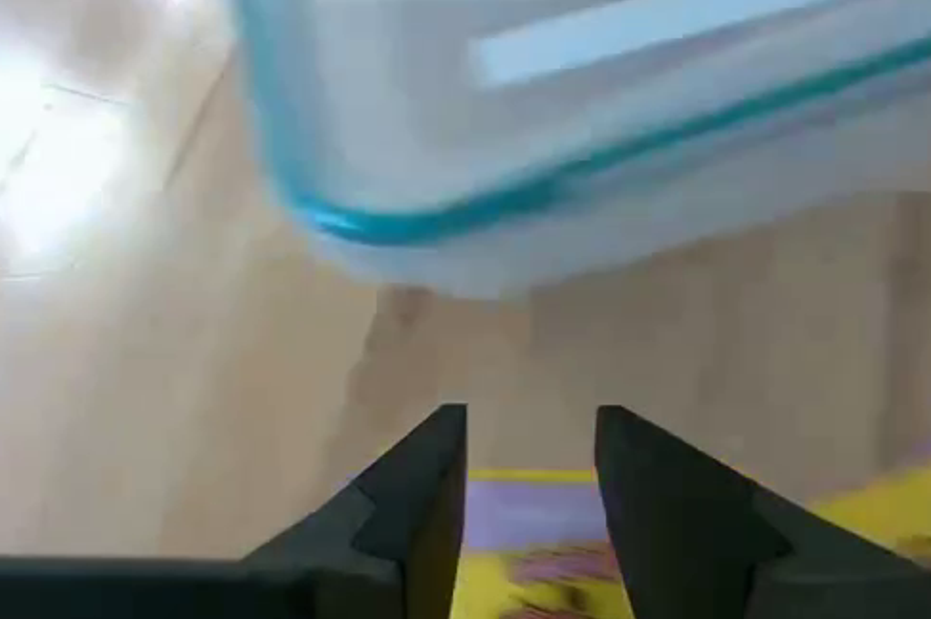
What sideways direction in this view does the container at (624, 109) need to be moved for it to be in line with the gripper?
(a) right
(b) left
b
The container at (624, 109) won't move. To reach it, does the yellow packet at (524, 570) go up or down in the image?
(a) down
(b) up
b
